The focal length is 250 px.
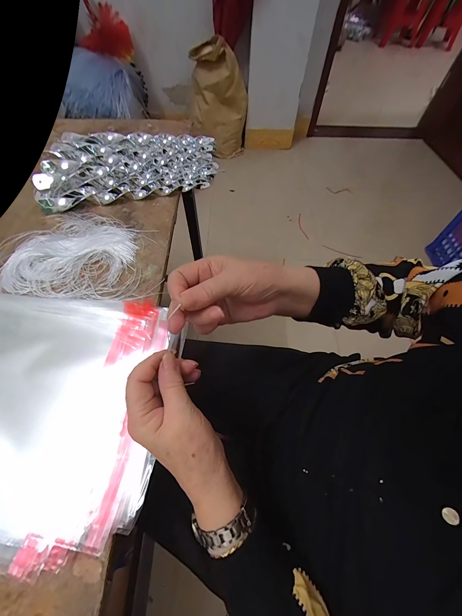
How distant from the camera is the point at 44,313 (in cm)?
33.3

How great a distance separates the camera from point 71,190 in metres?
0.44

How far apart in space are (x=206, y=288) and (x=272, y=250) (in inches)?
52.07

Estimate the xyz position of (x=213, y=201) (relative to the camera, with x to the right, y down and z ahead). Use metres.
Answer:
(-0.104, -0.631, 1.496)

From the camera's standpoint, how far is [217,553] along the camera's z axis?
0.20 m

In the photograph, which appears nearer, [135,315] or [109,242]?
[135,315]

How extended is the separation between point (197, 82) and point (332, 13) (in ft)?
2.40

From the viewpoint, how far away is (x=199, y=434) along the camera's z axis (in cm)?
21.4

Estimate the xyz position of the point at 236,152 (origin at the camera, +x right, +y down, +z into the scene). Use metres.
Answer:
(0.039, -1.104, 1.802)

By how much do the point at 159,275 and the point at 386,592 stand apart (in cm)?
38.4

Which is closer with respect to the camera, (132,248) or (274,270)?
(274,270)

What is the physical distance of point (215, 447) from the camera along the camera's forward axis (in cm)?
22.1

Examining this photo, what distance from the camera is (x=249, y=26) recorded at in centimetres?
125.1

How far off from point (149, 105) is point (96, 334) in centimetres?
197.6

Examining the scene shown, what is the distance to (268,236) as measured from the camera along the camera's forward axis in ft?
4.87

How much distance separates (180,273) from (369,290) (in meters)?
0.22

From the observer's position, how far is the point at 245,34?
4.220 feet

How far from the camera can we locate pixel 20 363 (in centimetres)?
30.5

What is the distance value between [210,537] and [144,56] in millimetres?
2212

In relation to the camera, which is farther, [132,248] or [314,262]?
[314,262]

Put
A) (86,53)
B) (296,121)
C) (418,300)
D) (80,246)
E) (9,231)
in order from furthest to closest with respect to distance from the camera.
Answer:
(296,121) → (86,53) → (9,231) → (80,246) → (418,300)

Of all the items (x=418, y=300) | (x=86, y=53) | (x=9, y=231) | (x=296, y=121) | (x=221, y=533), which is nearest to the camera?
(x=221, y=533)

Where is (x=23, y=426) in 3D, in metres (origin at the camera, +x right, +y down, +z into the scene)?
(-0.222, 0.127, 0.270)
